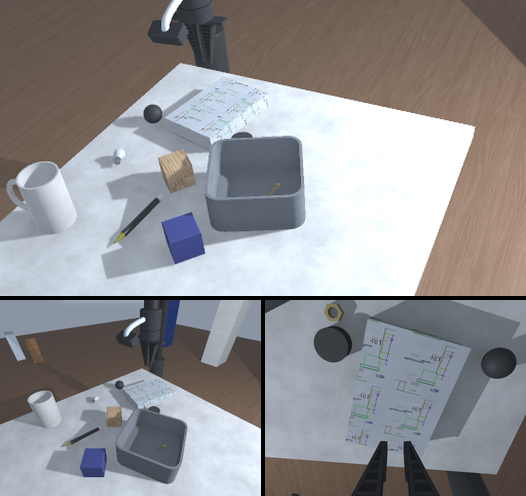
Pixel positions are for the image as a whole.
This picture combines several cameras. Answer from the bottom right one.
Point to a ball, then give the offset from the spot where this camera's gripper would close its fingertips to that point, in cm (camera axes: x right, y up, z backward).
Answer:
[499,363], offset (12.4, 7.8, -8.0)

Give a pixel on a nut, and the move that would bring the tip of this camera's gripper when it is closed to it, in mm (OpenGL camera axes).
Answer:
(328, 312), offset (-83, 142, -86)

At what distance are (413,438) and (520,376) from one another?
182 mm

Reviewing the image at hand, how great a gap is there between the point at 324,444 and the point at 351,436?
0.284 feet

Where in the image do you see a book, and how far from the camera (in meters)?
[402, 385], 0.232 meters

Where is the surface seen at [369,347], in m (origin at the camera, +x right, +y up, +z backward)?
(-0.031, 0.060, -0.211)

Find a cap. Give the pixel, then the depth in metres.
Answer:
(332,343), 0.223 metres

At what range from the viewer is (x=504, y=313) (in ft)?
0.730

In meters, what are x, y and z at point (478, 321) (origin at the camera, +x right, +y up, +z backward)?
(0.106, 0.098, -0.227)

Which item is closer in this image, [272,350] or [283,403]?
[272,350]

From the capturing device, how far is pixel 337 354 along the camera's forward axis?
0.229 m

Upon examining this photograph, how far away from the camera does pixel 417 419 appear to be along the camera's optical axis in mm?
255

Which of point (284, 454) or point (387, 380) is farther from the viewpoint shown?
point (284, 454)

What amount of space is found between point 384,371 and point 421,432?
0.109 meters

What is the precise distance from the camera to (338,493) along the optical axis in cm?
143.2

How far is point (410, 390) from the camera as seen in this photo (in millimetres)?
235

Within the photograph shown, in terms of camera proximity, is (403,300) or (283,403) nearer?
(403,300)

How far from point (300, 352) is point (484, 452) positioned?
1.137 feet

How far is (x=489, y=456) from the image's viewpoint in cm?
33.0

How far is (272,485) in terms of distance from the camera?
4.615 feet

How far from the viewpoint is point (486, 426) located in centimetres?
30.0
